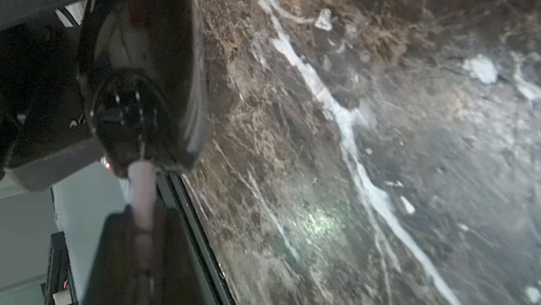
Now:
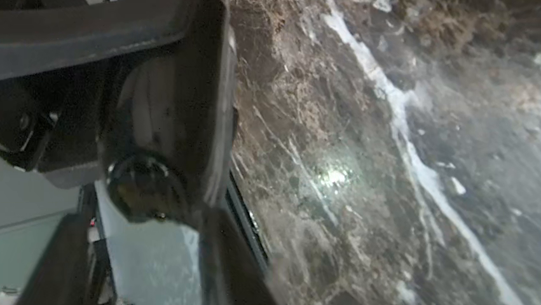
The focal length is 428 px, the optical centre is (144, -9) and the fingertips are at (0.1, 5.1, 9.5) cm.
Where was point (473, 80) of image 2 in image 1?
[410, 92]
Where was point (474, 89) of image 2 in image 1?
[412, 101]
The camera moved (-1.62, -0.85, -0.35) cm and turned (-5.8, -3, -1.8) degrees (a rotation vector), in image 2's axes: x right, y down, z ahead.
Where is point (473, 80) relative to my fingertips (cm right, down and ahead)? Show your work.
Same point in image 1: (410, 92)
Lens distortion: small
With the camera's turn undone = (410, 92) rotated by (5.8, 3, 1.8) degrees = (434, 59)
Shift in x = 434 - 473 = -39 px
Pixels from centre = 434 - 144 = 290 px
Depth = (focal length * move right - pixels from centre * move ahead) / shift = (428 * (-1.62) - 290 * (-0.35)) / (-39) = (-693.36 - (-101.5)) / (-39) = -591.86 / (-39) = 15.2 cm
Right of the camera: about 11.7 cm
Down from the camera: about 2.9 cm
Offset = (right, down, depth) - fingertips = (11.7, 2.9, 15.2) - (0.1, 5.1, 9.5) = (11.6, -2.2, 5.7) cm
Between the fingers? no
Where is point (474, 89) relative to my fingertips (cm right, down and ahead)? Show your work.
Same point in image 1: (412, 101)
Lens distortion: small
With the camera's turn undone = (412, 101) rotated by (5.8, 3, 1.8) degrees = (435, 68)
Shift in x = 435 - 474 = -39 px
Pixels from centre = 435 - 144 = 291 px
Depth = (focal length * move right - pixels from centre * move ahead) / shift = (428 * (-1.62) - 291 * (-0.35)) / (-39) = (-693.36 - (-101.85)) / (-39) = -591.51 / (-39) = 15.2 cm
Right of the camera: about 11.8 cm
Down from the camera: about 3.3 cm
Offset = (right, down, depth) - fingertips = (11.8, 3.3, 15.2) - (0.1, 5.1, 9.5) = (11.7, -1.8, 5.7) cm
Between the fingers? no
